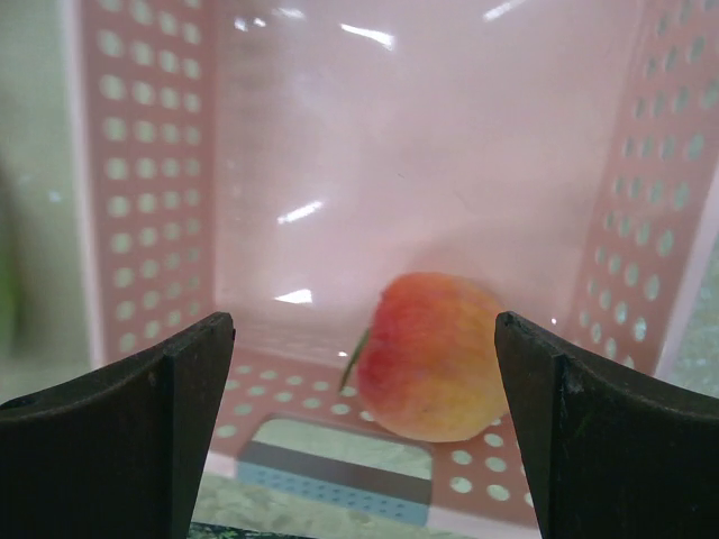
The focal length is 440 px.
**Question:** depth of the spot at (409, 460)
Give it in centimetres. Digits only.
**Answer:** 25.9

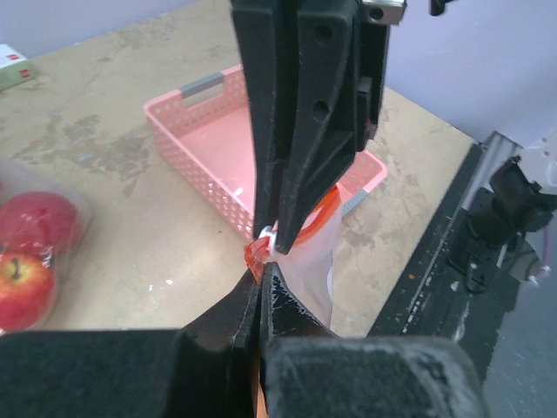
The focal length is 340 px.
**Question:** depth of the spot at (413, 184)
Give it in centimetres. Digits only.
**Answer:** 59.3

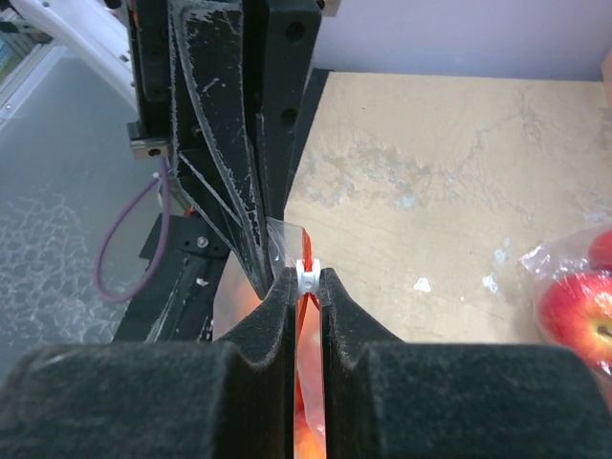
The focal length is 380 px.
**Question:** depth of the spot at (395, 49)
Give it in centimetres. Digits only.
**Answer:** 57.6

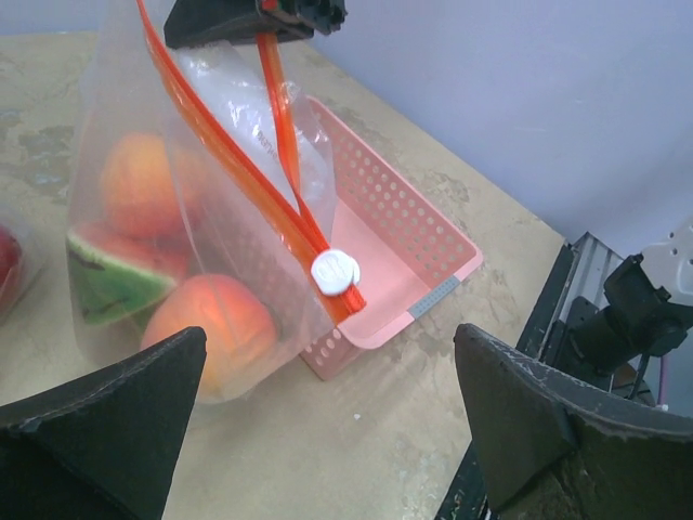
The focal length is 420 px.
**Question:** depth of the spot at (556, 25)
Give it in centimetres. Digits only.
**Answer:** 62.1

